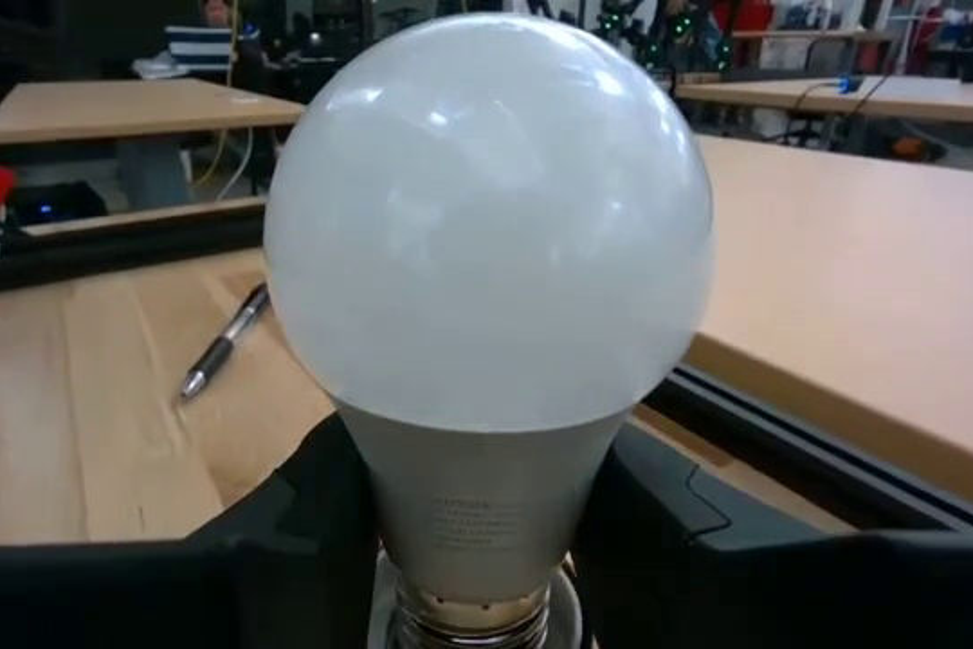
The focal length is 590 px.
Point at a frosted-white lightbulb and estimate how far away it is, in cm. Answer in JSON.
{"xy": [483, 235], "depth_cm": 5.4}
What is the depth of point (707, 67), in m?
2.933
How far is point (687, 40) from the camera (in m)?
2.918
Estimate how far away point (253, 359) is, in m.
0.331
